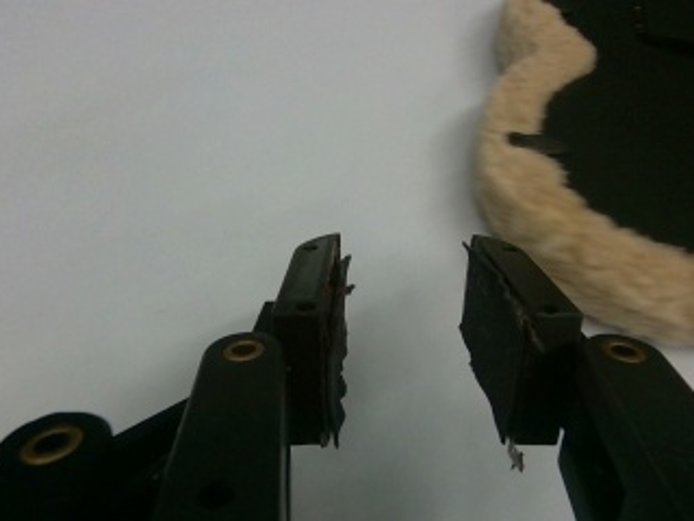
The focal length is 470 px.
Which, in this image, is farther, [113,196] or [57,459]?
[113,196]

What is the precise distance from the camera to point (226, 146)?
0.20m

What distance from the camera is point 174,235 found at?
0.17 metres

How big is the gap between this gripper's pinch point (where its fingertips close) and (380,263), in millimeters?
52

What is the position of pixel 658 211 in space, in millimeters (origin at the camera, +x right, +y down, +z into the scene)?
(95, -15, 140)

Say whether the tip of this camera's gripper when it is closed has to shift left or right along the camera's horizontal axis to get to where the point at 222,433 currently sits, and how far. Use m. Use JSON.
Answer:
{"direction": "left", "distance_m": 0.029}

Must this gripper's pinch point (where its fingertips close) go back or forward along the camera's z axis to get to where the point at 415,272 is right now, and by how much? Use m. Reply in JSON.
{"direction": "forward", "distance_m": 0.049}

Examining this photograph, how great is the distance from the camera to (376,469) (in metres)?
0.13

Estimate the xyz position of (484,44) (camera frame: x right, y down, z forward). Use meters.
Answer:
(0.071, -0.110, 0.237)

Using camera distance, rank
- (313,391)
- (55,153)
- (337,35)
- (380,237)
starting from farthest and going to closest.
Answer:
(337,35), (55,153), (380,237), (313,391)

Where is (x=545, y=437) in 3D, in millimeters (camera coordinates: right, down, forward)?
(34, 30, 78)

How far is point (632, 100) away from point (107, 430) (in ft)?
0.62

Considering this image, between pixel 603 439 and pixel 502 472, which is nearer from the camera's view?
pixel 603 439

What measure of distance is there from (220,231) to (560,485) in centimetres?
13.4

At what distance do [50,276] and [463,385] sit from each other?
140mm

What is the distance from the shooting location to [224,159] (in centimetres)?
19.2

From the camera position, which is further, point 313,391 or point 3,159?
point 3,159

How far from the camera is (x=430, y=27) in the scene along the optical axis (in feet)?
0.80

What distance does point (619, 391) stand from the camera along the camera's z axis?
61 millimetres

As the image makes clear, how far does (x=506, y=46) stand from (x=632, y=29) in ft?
0.17

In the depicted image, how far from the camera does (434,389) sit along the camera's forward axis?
0.14 metres

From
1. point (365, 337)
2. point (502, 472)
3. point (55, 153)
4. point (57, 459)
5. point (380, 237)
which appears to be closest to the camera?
point (57, 459)

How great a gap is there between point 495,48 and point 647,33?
0.226 feet

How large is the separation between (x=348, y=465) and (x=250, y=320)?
0.05m

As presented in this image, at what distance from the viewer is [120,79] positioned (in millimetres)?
221

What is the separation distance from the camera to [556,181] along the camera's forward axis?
0.15 m

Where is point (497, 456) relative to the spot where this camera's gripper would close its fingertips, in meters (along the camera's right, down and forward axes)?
(0.028, 0.047, 0.015)
